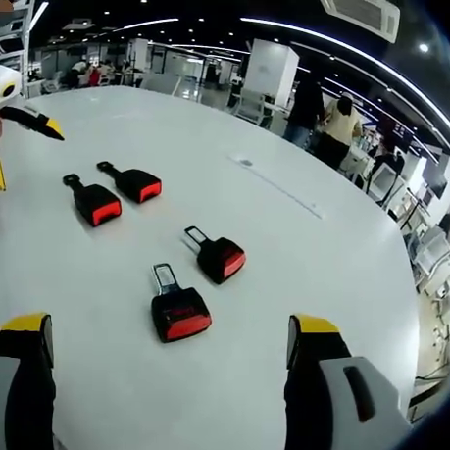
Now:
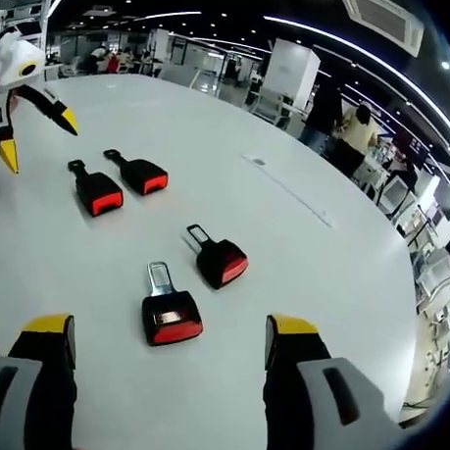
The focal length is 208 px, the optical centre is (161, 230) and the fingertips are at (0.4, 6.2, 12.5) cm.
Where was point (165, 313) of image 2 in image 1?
[175, 309]
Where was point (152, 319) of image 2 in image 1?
[163, 316]
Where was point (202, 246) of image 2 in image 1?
[201, 246]
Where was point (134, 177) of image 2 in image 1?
[129, 187]
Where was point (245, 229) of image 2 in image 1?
[239, 228]
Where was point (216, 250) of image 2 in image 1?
[214, 248]
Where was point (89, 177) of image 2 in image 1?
[85, 190]
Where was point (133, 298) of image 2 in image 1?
[141, 299]
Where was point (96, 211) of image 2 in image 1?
[96, 221]
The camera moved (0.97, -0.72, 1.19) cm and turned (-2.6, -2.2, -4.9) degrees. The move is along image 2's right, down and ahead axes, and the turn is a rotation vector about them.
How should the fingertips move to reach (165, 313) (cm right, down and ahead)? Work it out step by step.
In image 1: (175, 309)
Lens distortion: small
Corrected for the turn = (175, 309) rotated by (2.6, 2.2, 4.9) degrees = (176, 300)
Parallax in y = 300 - 313 = -13 px
Pixels from centre = 300 - 230 = 70 px
Depth = (focal length × move down - pixels from centre × move ahead) / parallax = (208 × (-0.72) - 70 × 1.19) / (-13) = (-149.76 - 83.3) / (-13) = -233.06 / (-13) = 17.9 cm
Right of the camera ≈ 0.4 cm
Down from the camera ≈ 7.5 cm
Offset = (right, down, depth) - fingertips = (0.4, 7.5, 17.9) - (0.4, 6.2, 12.5) = (0.0, 1.3, 5.4) cm
Between the fingers? no
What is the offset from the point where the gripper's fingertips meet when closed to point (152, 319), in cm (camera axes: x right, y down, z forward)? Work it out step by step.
In image 1: (163, 316)
Lens distortion: small
Corrected for the turn = (163, 316) rotated by (2.6, 2.2, 4.9) degrees = (164, 305)
Parallax in y = 305 - 319 = -14 px
Pixels from centre = 305 - 230 = 75 px
Depth = (focal length × move down - pixels from centre × move ahead) / parallax = (208 × (-0.72) - 75 × 1.19) / (-14) = (-149.76 - 89.25) / (-14) = -239.01 / (-14) = 17.1 cm
Right of the camera ≈ -0.8 cm
Down from the camera ≈ 7.7 cm
Offset = (right, down, depth) - fingertips = (-0.8, 7.7, 17.1) - (0.4, 6.2, 12.5) = (-1.2, 1.5, 4.6) cm
Between the fingers? no
